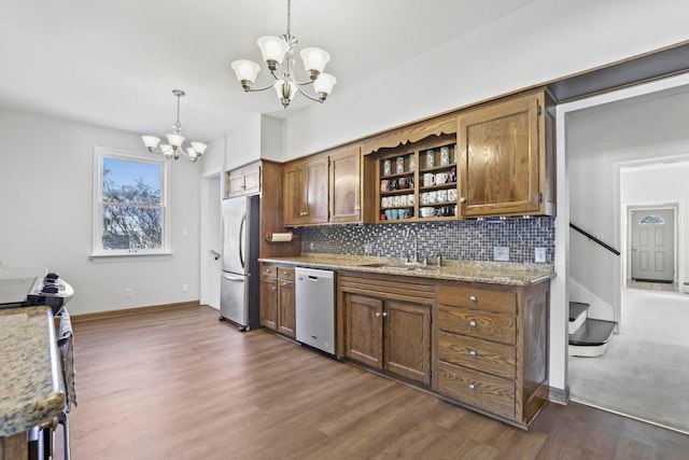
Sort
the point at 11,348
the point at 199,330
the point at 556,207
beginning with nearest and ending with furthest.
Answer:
the point at 11,348 → the point at 556,207 → the point at 199,330

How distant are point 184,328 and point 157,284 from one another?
4.35 ft

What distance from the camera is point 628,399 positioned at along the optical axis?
2.39 m

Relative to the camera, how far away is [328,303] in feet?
10.6

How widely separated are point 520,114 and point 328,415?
7.95 ft

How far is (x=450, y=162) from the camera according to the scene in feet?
9.64

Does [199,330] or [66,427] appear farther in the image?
[199,330]

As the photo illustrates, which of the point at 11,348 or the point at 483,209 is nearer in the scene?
the point at 11,348

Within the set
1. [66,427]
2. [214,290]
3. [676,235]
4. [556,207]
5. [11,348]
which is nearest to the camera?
[11,348]

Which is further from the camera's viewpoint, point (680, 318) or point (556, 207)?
point (680, 318)

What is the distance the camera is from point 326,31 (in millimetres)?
2662

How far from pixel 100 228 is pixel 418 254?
4.47 meters

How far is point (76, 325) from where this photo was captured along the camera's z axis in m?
4.42

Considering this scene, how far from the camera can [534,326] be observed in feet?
7.28

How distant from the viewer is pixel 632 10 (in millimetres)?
1960

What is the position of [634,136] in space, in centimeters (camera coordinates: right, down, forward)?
(345, -111, 403)

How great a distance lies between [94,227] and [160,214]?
900mm

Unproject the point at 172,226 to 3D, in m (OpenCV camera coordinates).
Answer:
(-2.79, -0.05, 5.50)

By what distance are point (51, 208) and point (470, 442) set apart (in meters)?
5.43

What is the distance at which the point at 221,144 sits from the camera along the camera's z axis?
5.27m

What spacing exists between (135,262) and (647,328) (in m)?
6.93

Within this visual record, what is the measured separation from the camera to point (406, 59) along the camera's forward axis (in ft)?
10.1

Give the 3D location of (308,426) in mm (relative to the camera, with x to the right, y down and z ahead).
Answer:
(-225, 1221, 2111)
